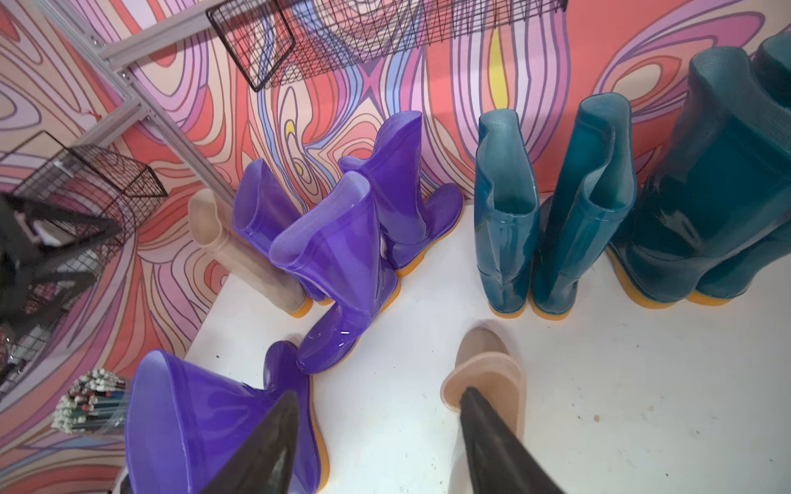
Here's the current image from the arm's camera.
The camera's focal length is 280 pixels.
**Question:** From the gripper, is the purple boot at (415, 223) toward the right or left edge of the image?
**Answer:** right

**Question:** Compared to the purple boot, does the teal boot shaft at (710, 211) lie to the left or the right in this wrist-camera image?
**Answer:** right

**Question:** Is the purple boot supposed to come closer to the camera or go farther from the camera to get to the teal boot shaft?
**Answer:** closer

